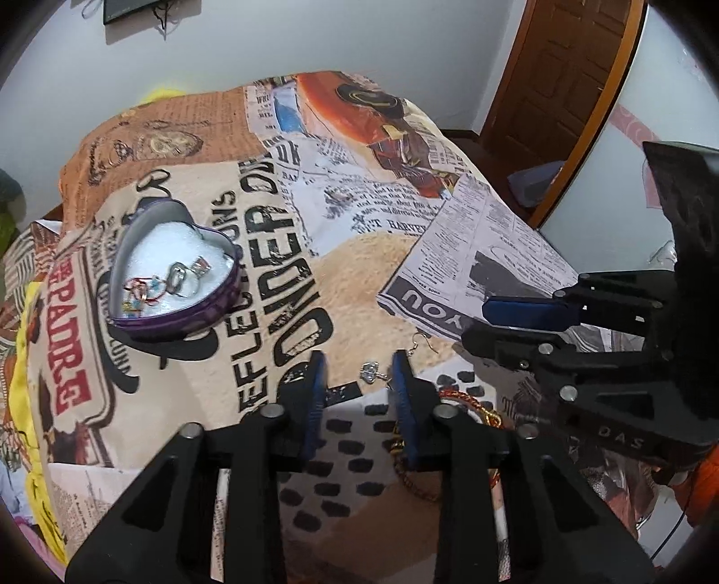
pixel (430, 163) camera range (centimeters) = 45.1
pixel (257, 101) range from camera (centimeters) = 49.1
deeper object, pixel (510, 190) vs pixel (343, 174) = pixel (510, 190)
